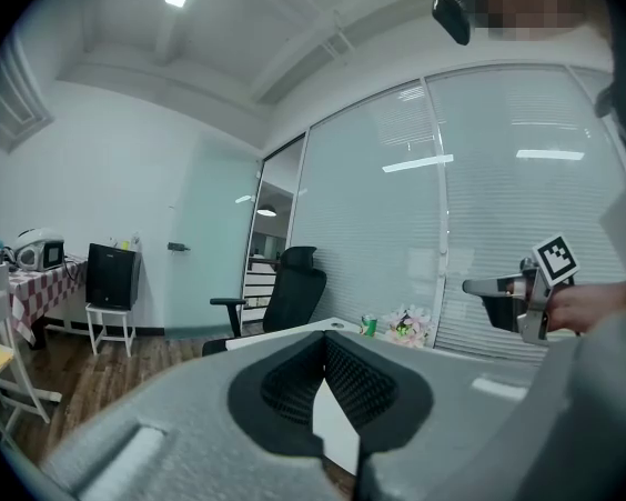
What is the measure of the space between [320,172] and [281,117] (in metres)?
1.605

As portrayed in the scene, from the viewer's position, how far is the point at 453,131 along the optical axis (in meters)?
0.610

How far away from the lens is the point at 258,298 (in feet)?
7.906

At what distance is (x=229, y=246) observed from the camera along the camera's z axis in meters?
1.952

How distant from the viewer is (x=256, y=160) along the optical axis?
84.19 inches

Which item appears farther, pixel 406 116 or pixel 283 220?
pixel 283 220

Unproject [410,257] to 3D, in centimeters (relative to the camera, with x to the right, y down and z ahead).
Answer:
(47.4, 3.3, 74.2)

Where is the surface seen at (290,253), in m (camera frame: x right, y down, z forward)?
(-0.162, 0.023, 1.179)

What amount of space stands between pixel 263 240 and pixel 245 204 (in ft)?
1.704

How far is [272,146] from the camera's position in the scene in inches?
79.48

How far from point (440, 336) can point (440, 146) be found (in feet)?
3.132

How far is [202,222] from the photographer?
1.726 meters

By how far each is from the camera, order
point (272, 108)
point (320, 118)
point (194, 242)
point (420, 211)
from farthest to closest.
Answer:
1. point (272, 108)
2. point (194, 242)
3. point (320, 118)
4. point (420, 211)

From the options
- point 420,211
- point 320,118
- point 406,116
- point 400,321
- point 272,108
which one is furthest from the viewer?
point 272,108

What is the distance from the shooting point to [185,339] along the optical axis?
5.096 ft

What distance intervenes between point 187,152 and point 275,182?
3.720 feet

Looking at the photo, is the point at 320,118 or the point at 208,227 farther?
the point at 208,227

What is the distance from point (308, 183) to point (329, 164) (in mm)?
244

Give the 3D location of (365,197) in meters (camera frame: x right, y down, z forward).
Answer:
(0.319, -0.328, 0.965)

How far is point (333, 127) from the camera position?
1262mm

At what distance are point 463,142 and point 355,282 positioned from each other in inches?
38.47

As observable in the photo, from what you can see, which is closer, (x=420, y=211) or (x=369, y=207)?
(x=420, y=211)

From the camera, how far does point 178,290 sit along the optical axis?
61.35 inches
